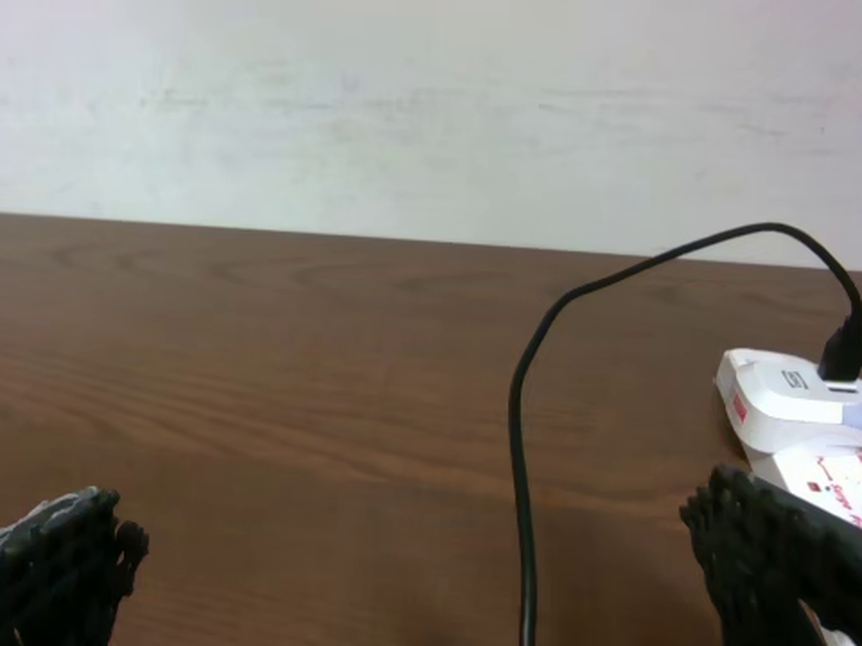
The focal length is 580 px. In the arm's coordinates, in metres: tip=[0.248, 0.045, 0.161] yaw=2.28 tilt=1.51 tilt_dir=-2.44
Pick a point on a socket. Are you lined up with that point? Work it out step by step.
Socket: pixel (853, 481)
Going straight down, the gripper lands: below the picture
Offset right in the picture ≈ 0.224 m
Offset up in the picture ≈ 0.146 m
Picture right, in the arm's axes = (cos(yaw), sin(yaw)) = (cos(2.28), sin(2.28)) = (-0.651, 0.759)
Picture up, in the arm's axes = (-sin(yaw), cos(yaw)) = (-0.759, -0.651)
Move = offset right * picture right + offset up * picture up = 0.224 * (-0.651, 0.759) + 0.146 * (-0.759, -0.651) = (-0.257, 0.075) m
New position = tip + move = (0.248, 0.045) + (-0.257, 0.075) = (-0.009, 0.120) m
Length of the move = sqrt((-0.257)^2 + 0.075^2) = 0.268 m
Lined up (within 0.02 m)? 0.268 >= 0.02, so no
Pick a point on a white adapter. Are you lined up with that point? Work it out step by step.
White adapter: pixel (782, 386)
Going straight down, the gripper lands: below the picture
Offset right in the picture ≈ 0.200 m
Offset up in the picture ≈ 0.181 m
Picture right, in the arm's axes = (cos(yaw), sin(yaw)) = (cos(2.28), sin(2.28)) = (-0.651, 0.759)
Picture up, in the arm's axes = (-sin(yaw), cos(yaw)) = (-0.759, -0.651)
Move = offset right * picture right + offset up * picture up = 0.200 * (-0.651, 0.759) + 0.181 * (-0.759, -0.651) = (-0.268, 0.034) m
New position = tip + move = (0.248, 0.045) + (-0.268, 0.034) = (-0.020, 0.079) m
Length of the move = sqrt((-0.268)^2 + 0.034^2) = 0.270 m
Lined up (within 0.02 m)? 0.270 >= 0.02, so no
